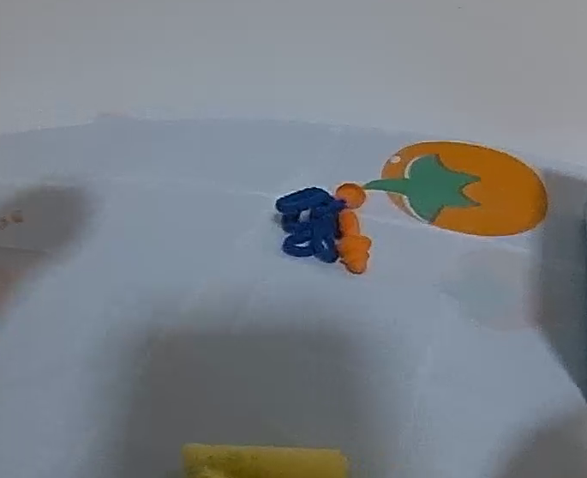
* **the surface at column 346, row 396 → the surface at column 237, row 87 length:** 0.252 meters
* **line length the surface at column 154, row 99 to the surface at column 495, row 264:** 0.274 meters
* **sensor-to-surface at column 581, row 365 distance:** 0.174 meters
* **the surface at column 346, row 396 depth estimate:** 0.173 meters
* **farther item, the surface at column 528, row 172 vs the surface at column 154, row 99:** The surface at column 154, row 99
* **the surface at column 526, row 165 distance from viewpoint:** 0.301 meters
